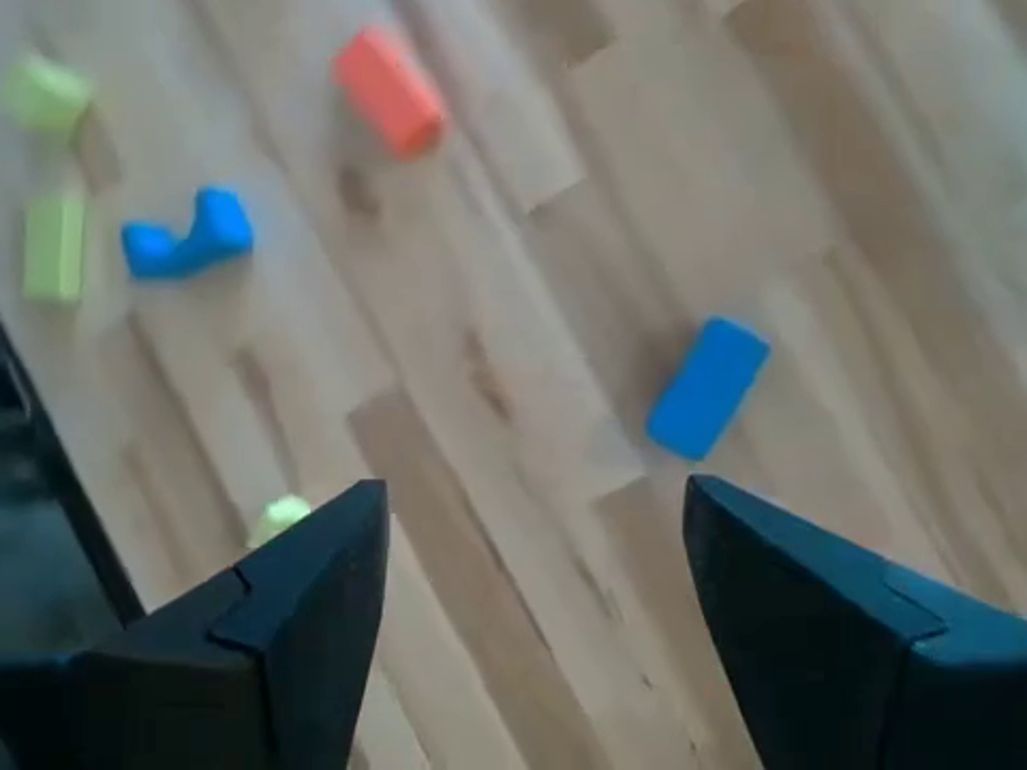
[request] To grasp the blue block, what opening width is needed? Roughly is fine. Spell it out.
[reply] three centimetres
[request] how long is the thing, the blue block
Roughly is fine. Spell it out.
[reply] seven centimetres
[request] I want to know how far the blue block is from the camera. Roughly is fine. Spell it out.
[reply] thirty-one centimetres
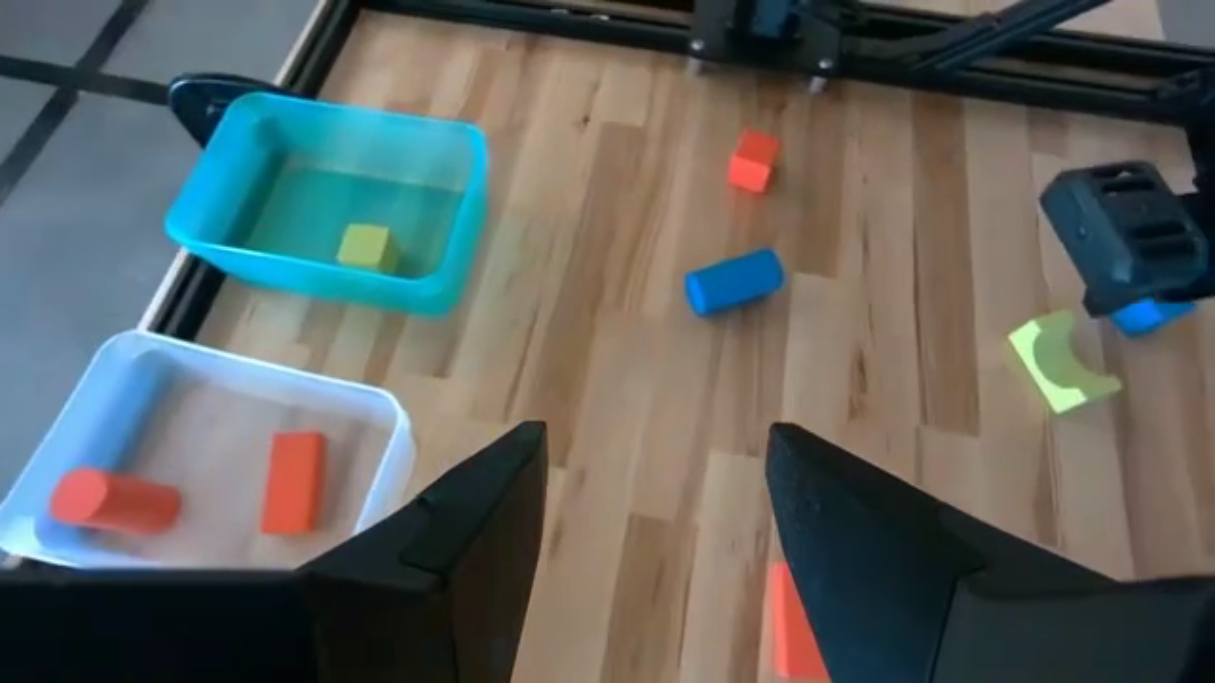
[request] To grasp the red block, what opening width is needed? Roughly is fine. Spell it out.
[reply] three centimetres
[request] how long is the thing, the red block
Roughly is fine. Spell it out.
[reply] six centimetres
[request] I want to know how far the teal bin is from the camera. Roughly is fine. Spell it out.
[reply] forty-four centimetres
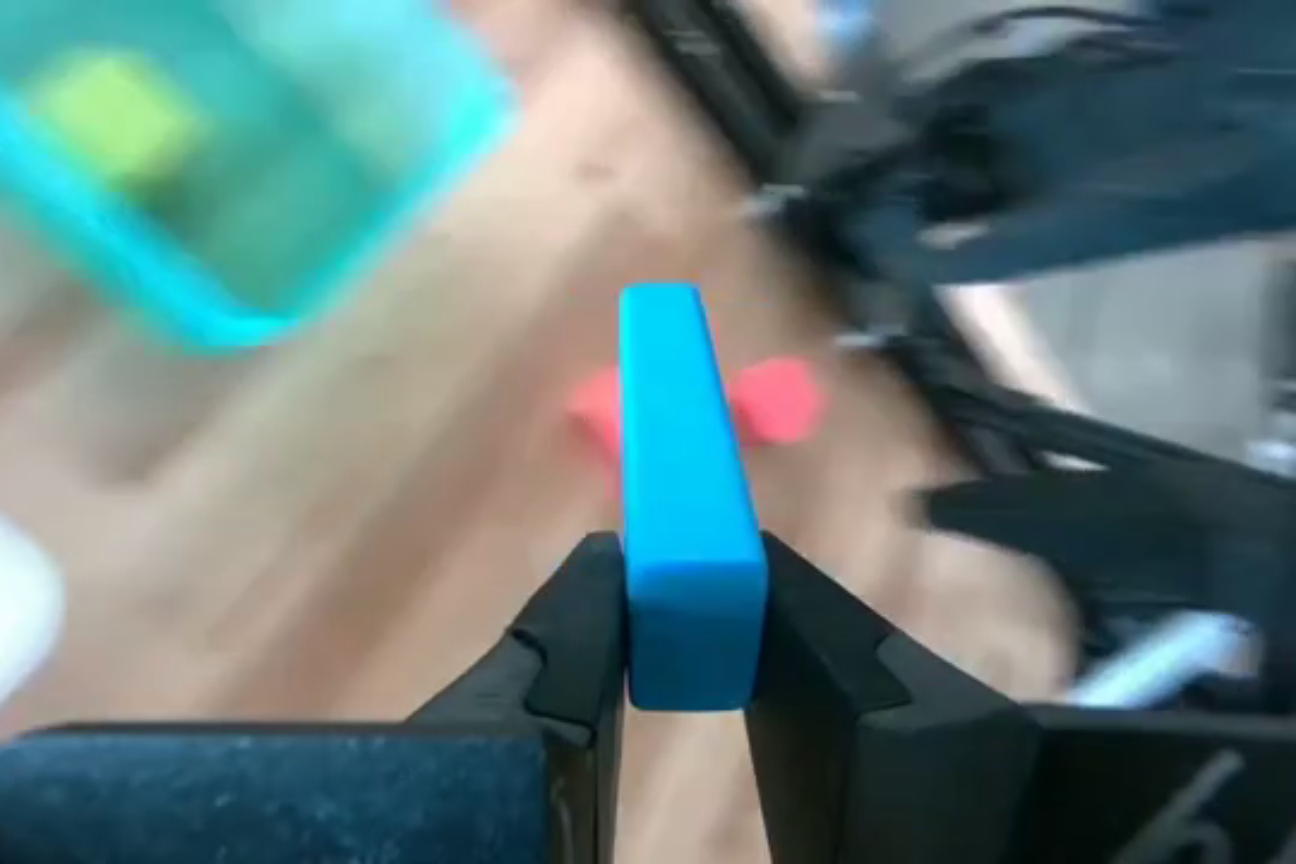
[request] I want to know how far the blue bar is from the camera. Roughly is fine. Spell it out.
[reply] ten centimetres
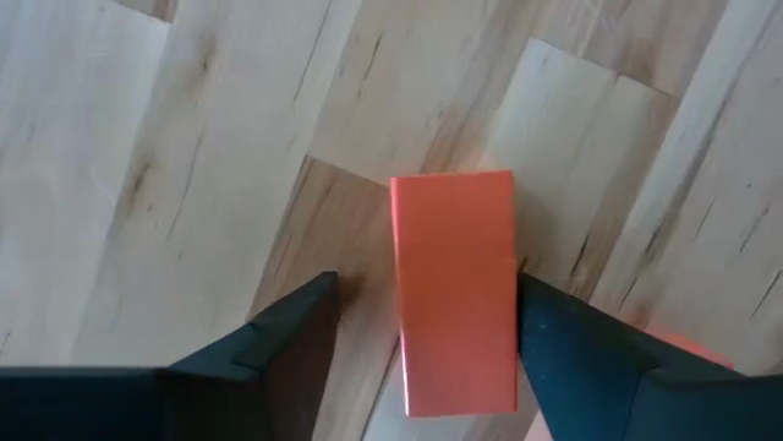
[request] I want to know how far the red-orange bar is from the camera. Roughly is fine. Spell it out.
[reply] nine centimetres
